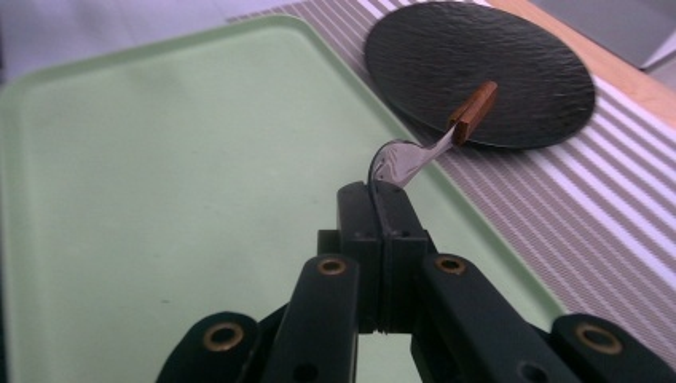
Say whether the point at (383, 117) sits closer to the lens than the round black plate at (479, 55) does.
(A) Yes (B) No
A
